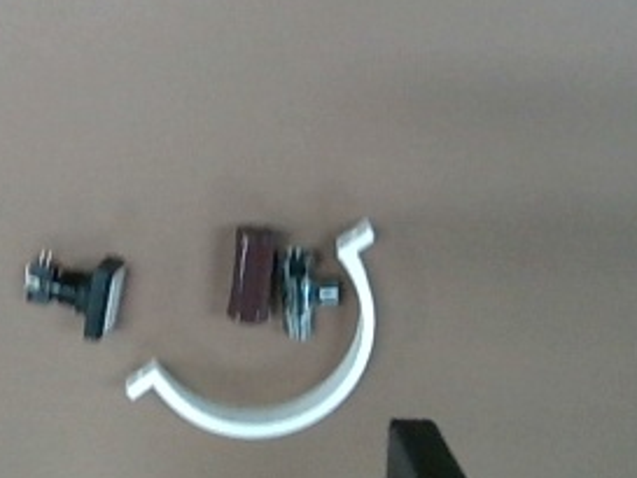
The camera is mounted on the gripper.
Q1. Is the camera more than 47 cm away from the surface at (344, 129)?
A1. Yes

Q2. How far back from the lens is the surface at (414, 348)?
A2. 64.7 cm

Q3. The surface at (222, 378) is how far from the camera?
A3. 64.1 cm

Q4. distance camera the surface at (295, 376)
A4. 64.5 cm

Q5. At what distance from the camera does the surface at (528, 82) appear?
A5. 60.0 cm

